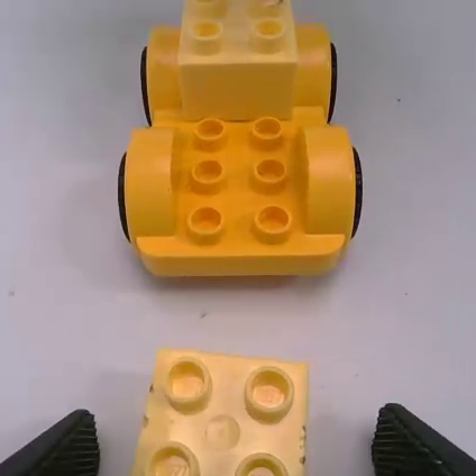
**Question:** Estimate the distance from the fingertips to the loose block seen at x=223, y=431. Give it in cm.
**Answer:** roughly 1.3 cm

